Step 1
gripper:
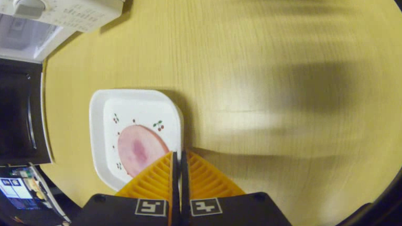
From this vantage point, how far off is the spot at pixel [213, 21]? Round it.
~5 in.
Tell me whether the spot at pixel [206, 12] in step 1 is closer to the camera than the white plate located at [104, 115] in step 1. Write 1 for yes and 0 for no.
1
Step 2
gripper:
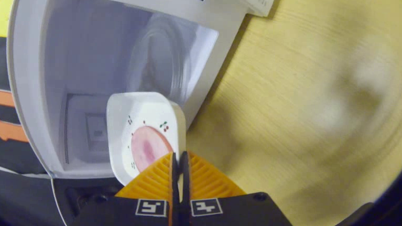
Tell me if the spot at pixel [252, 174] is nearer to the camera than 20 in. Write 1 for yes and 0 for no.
1
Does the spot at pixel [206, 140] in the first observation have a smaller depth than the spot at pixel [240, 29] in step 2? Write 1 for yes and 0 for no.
1
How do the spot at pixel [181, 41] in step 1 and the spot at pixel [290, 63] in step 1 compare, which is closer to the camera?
The spot at pixel [290, 63] in step 1.
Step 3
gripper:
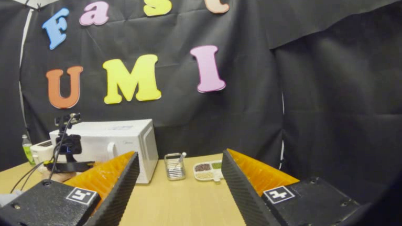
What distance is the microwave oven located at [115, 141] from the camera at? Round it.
~20 in.
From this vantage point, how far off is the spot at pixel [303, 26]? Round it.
~24 in.
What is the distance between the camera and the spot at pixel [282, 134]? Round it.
~40 in.
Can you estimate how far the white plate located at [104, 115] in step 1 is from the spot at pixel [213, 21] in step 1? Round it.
~7 in.
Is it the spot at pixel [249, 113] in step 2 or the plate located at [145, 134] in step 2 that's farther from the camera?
The spot at pixel [249, 113] in step 2.
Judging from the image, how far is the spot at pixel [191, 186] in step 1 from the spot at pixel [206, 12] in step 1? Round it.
~6 in.
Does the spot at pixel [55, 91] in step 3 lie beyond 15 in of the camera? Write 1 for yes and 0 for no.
1
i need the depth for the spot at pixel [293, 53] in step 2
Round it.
~6 in.
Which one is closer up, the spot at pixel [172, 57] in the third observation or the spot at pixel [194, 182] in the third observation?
The spot at pixel [194, 182] in the third observation.
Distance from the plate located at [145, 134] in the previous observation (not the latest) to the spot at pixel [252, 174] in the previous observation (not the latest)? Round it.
~5 in.
